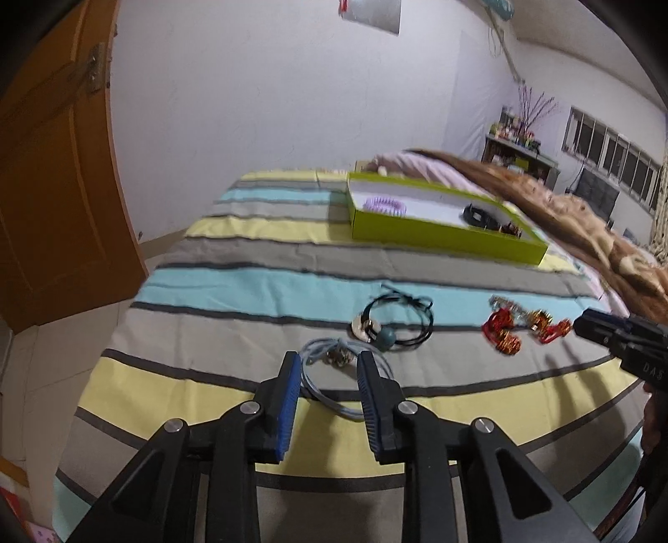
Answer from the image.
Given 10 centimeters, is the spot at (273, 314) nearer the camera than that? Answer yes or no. no
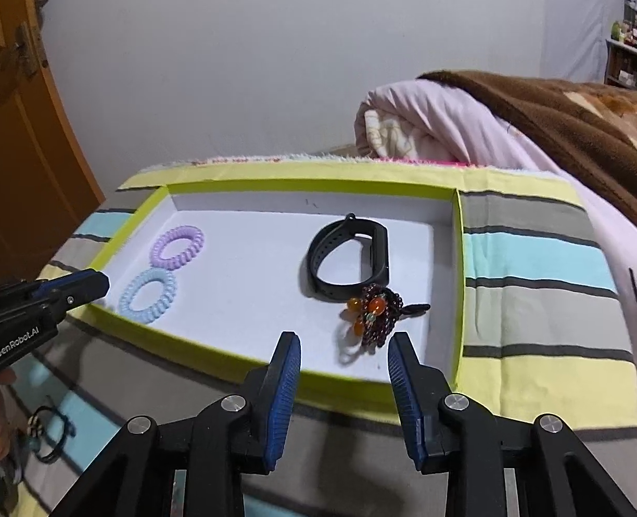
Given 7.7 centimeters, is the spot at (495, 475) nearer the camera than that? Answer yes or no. yes
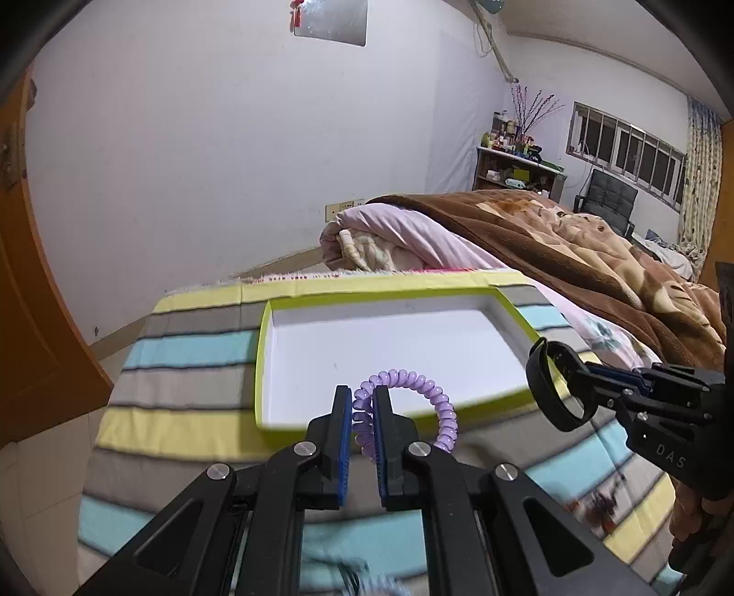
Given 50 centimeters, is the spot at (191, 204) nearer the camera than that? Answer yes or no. no
